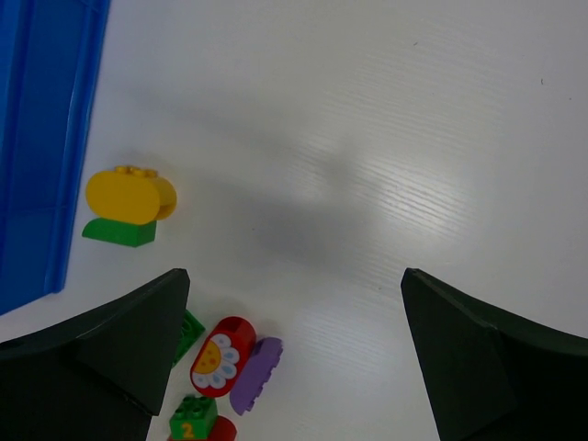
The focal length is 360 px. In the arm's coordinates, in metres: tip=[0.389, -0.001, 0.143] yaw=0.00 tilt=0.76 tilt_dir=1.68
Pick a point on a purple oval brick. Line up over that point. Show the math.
Purple oval brick: at (264, 358)
Going straight down, the gripper lands at: (315, 231)
Gap right in the image ≈ -0.041 m
Gap up in the image ≈ -0.102 m
Image right, in the arm's axes = (cos(yaw), sin(yaw)) = (cos(0.00), sin(0.00)) = (1.000, 0.000)
Image up, in the arm's axes = (-sin(yaw), cos(yaw)) = (0.000, 1.000)
Move = gap right * image right + gap up * image up = -0.041 * (1.000, 0.000) + (-0.102) * (0.000, 1.000) = (-0.041, -0.102) m
Goal = tip + move = (0.389, -0.001) + (-0.041, -0.102) = (0.348, -0.103) m
Distance to move = sqrt((-0.041)^2 + (-0.102)^2) = 0.110 m
Lined up before the move (within 0.02 m)? 0.110 >= 0.02, so no
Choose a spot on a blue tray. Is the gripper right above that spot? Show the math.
Blue tray: at (51, 39)
Going straight down, the gripper lands at: (315, 231)
Gap right in the image ≈ -0.180 m
Gap up in the image ≈ 0.142 m
Image right, in the arm's axes = (cos(yaw), sin(yaw)) = (cos(0.00), sin(0.00)) = (1.000, 0.000)
Image up, in the arm's axes = (-sin(yaw), cos(yaw)) = (0.000, 1.000)
Move = gap right * image right + gap up * image up = -0.180 * (1.000, 0.000) + 0.142 * (0.000, 1.000) = (-0.180, 0.142) m
Goal = tip + move = (0.389, -0.001) + (-0.180, 0.142) = (0.209, 0.141) m
Distance to move = sqrt((-0.180)^2 + 0.142^2) = 0.229 m
Lined up (within 0.02 m)? 0.229 >= 0.02, so no
